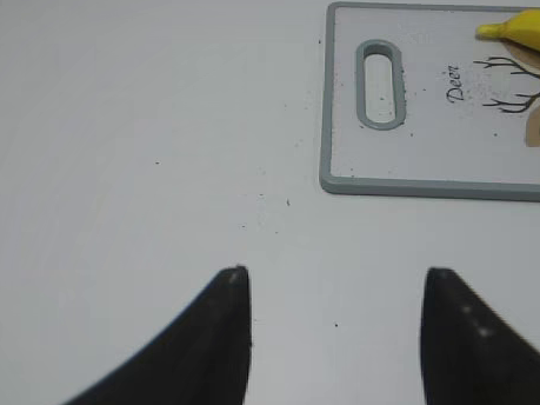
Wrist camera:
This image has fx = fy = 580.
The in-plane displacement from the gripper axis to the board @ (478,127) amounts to 12 cm right and 7 cm down.
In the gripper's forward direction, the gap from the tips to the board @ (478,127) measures 34 cm.
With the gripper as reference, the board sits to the right.
